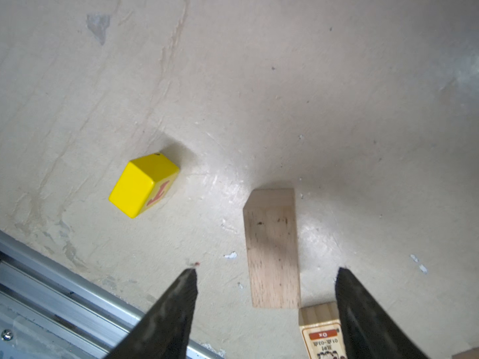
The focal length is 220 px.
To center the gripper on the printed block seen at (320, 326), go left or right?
That's right.

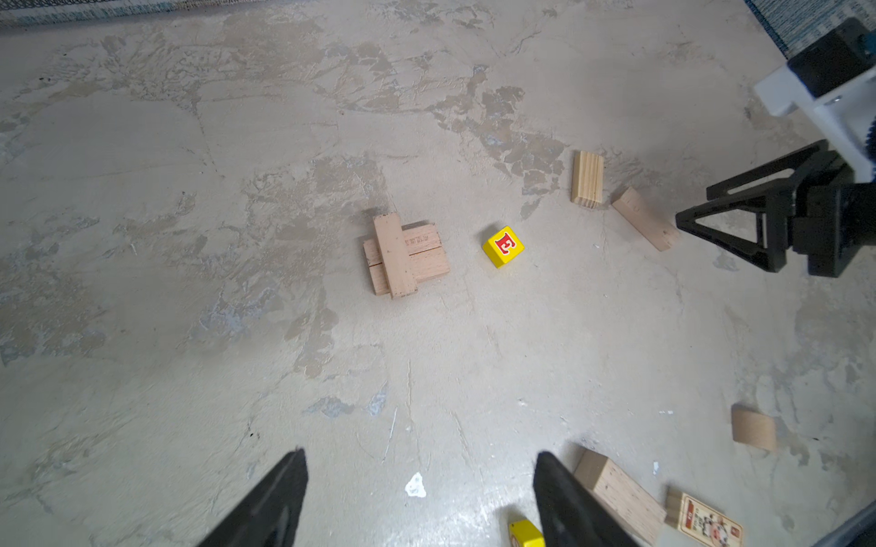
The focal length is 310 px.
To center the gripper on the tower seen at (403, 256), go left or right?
That's left.

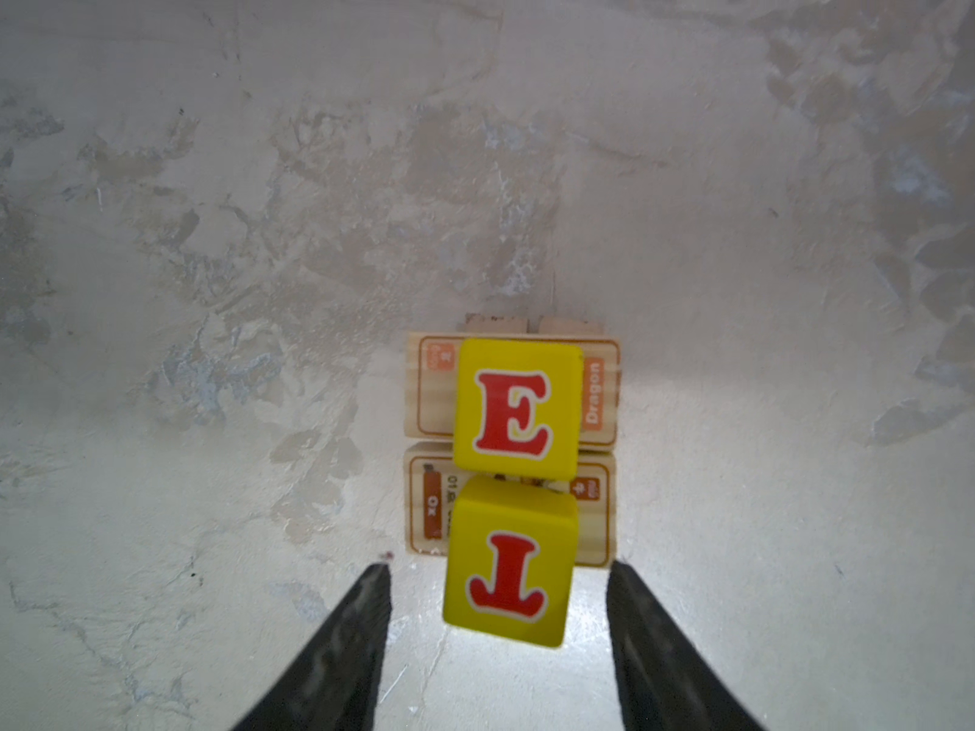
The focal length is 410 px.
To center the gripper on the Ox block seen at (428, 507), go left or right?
That's left.

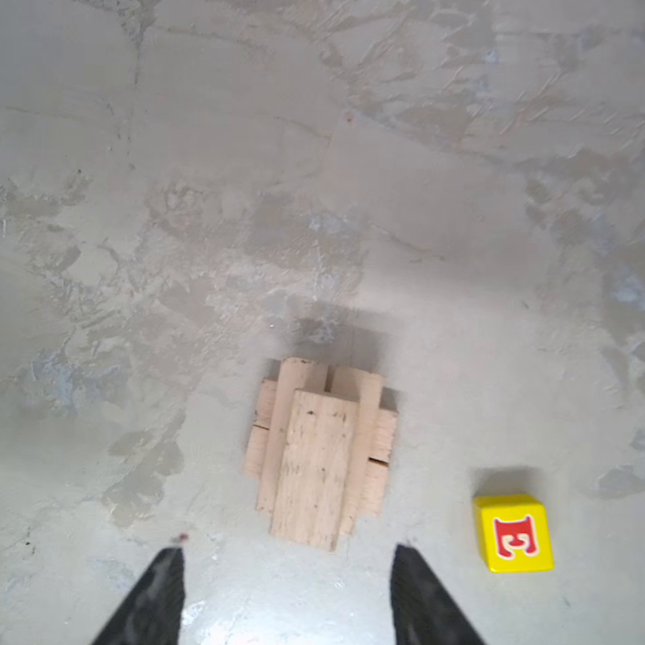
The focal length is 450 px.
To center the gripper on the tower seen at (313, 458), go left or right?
That's right.

